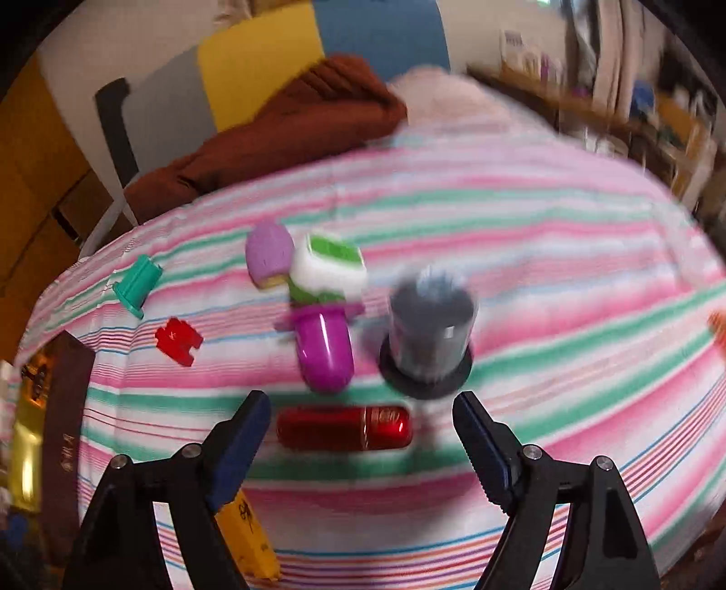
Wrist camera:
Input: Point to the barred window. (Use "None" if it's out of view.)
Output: None
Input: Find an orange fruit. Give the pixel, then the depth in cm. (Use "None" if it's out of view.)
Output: None
